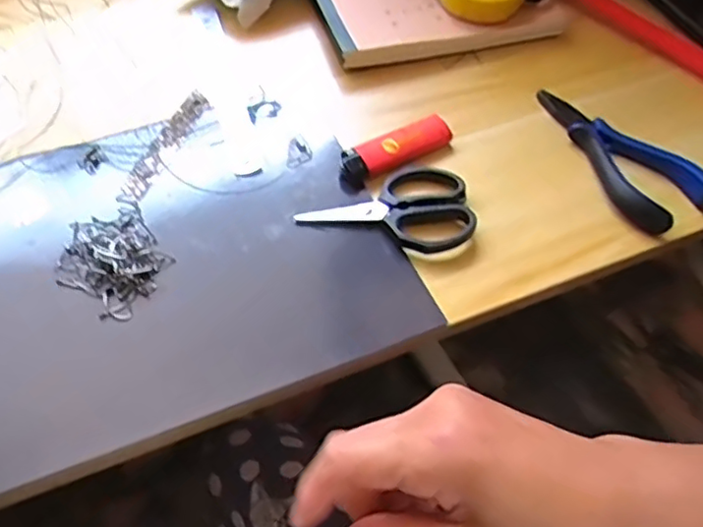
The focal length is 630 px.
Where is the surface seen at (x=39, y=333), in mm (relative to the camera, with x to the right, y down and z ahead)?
(-164, 37, 318)

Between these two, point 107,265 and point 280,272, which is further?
point 280,272

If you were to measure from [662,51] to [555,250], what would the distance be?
19.8 centimetres

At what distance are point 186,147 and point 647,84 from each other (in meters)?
0.34

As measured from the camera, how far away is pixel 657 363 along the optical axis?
1301mm

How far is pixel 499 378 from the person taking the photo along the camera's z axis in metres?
1.21

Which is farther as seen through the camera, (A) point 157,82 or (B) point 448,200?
(A) point 157,82

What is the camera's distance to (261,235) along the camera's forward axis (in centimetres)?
36.2

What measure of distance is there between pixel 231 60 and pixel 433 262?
0.702ft

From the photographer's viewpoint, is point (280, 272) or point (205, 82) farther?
point (205, 82)

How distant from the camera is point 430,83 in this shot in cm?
45.4

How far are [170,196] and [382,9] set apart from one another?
0.22m

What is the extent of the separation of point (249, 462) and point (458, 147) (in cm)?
35.6

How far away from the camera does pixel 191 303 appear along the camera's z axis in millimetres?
342

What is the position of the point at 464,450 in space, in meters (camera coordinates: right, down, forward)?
(0.043, 0.072, 0.253)

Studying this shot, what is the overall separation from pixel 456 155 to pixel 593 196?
8.5 cm

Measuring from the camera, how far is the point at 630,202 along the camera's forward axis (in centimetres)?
38.5

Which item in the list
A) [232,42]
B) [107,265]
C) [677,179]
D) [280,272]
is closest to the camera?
[107,265]

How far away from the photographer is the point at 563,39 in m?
0.48

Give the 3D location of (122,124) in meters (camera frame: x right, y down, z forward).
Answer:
(-0.152, -0.092, 0.400)

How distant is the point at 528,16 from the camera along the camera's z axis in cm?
46.7

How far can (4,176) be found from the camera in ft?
1.20

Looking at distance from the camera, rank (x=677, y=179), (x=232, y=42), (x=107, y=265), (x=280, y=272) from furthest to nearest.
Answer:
(x=232, y=42) → (x=677, y=179) → (x=280, y=272) → (x=107, y=265)
